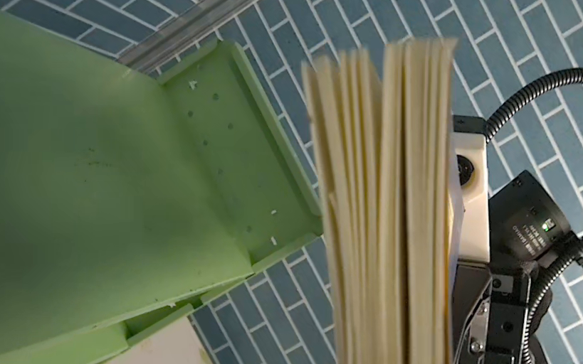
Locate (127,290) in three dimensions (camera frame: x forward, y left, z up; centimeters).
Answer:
(31.3, 9.3, -6.3)

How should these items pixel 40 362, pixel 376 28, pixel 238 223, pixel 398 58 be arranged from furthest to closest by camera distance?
pixel 376 28 > pixel 238 223 > pixel 40 362 > pixel 398 58

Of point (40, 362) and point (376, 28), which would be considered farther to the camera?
point (376, 28)

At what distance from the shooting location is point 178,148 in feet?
1.535

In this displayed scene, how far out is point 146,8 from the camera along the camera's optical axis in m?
0.828

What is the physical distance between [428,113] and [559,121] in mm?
765

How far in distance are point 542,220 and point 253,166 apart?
279mm

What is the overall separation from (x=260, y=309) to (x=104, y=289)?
61.1 cm

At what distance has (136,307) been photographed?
310mm

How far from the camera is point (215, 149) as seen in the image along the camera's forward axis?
19.72 inches

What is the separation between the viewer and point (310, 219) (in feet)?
1.525

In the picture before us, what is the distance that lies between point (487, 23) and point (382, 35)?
0.568 ft

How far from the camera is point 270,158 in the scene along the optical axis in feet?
1.578

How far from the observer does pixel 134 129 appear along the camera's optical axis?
1.383 feet

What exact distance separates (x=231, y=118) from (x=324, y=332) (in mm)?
482

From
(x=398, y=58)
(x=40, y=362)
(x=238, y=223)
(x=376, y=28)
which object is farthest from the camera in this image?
(x=376, y=28)

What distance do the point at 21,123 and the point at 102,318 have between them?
11.6 cm

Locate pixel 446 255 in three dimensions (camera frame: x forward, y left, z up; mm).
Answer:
(76, -26, -12)

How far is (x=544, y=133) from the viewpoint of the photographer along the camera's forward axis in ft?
2.376

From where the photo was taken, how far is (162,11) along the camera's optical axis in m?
0.852

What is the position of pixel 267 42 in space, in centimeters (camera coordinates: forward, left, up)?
(87.1, 3.0, 21.7)
